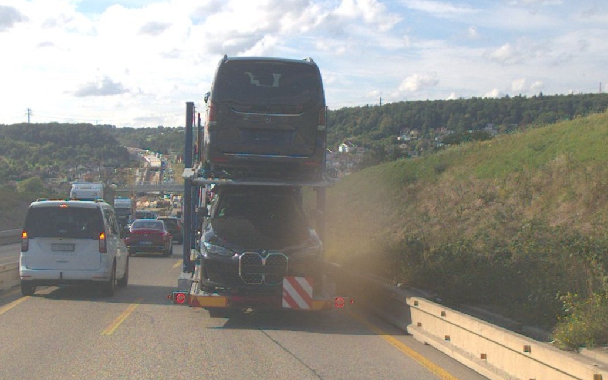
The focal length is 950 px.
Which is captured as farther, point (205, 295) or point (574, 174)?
point (574, 174)

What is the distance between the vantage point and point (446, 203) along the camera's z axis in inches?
1702

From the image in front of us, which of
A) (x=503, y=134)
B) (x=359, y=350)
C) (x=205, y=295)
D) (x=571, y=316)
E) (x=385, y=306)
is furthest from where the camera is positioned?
(x=503, y=134)

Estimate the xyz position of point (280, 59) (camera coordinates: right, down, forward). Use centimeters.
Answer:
(-35, -183, 1396)

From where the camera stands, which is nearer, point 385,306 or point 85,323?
point 85,323

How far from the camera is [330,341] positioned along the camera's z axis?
475 inches

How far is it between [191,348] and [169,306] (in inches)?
212

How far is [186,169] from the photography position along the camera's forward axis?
15.0 meters

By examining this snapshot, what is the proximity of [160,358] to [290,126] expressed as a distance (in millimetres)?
4693

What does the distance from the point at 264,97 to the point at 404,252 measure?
1656cm

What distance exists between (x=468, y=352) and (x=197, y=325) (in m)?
4.66

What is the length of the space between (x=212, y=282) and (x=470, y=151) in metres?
46.3

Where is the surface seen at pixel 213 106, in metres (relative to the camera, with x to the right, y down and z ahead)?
(-1.34, -1.17, 13.89)

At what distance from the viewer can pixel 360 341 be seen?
12.1m

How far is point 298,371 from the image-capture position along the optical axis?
378 inches

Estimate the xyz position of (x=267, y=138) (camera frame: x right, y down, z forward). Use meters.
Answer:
(-0.54, -0.71, 13.92)

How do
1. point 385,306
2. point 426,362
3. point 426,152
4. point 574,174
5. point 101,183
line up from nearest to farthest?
point 426,362 → point 385,306 → point 574,174 → point 426,152 → point 101,183

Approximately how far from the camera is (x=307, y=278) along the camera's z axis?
43.3ft

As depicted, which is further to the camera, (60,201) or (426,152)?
(426,152)

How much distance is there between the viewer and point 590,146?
123ft

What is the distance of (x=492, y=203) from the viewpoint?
38.3m

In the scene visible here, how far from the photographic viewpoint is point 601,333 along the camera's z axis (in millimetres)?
11774

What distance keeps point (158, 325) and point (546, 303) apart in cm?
588
